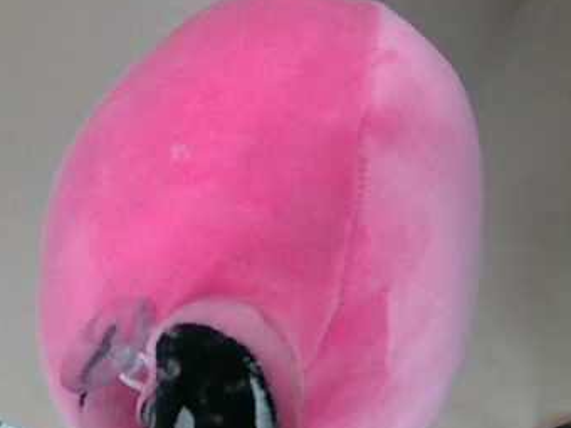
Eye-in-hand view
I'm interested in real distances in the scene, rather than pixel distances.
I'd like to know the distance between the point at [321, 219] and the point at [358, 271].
14 millimetres
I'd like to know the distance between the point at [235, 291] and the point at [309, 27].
64 millimetres
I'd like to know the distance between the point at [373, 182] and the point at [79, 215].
69 millimetres
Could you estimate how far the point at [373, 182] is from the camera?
143 millimetres
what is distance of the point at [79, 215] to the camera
153 millimetres
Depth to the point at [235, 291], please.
135 millimetres
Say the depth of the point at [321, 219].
139 millimetres
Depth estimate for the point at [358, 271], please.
142 millimetres
